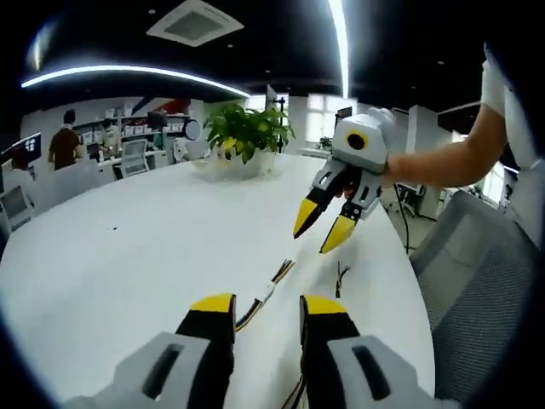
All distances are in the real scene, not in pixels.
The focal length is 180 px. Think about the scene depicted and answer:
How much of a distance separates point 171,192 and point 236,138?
0.306m

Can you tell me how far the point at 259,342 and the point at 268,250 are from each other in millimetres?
159

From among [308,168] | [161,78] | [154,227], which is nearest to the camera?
[154,227]

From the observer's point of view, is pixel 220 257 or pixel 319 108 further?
pixel 319 108

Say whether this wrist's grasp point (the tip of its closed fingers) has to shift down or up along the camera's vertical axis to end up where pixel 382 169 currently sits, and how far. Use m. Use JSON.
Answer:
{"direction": "up", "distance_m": 0.108}

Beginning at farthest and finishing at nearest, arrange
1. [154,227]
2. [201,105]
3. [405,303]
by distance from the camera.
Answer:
[201,105] > [154,227] > [405,303]

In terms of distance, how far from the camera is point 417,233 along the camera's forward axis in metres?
1.975

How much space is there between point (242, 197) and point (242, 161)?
8.70 inches

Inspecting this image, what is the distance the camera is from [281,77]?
4.042 m

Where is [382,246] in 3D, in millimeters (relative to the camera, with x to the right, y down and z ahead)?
(229, 68, 306)

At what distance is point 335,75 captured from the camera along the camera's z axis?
3350mm

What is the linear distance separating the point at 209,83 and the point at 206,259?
5430mm

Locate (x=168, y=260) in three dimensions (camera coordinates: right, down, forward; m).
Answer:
(-0.156, 0.073, 0.239)

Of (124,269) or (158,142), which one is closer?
(124,269)

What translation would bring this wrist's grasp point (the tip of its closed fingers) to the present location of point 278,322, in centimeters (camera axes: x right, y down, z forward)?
(1.3, 6.6, 4.1)

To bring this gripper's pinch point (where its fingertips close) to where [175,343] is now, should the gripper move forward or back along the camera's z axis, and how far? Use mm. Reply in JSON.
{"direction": "back", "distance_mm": 78}

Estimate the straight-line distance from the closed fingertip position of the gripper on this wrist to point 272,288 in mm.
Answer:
91

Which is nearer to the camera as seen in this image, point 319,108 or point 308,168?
point 308,168

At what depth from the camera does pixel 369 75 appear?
279.8 centimetres

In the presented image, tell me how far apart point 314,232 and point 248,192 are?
0.277 meters

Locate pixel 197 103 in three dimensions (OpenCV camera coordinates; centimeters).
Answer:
(-264.9, -405.4, 538.6)

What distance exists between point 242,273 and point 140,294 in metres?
0.146

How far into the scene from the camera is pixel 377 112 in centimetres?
18.0

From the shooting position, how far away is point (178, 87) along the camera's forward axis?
416.5 centimetres

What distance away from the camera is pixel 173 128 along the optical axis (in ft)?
15.279

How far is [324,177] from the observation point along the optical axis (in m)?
0.231

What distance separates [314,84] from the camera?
417.1 cm
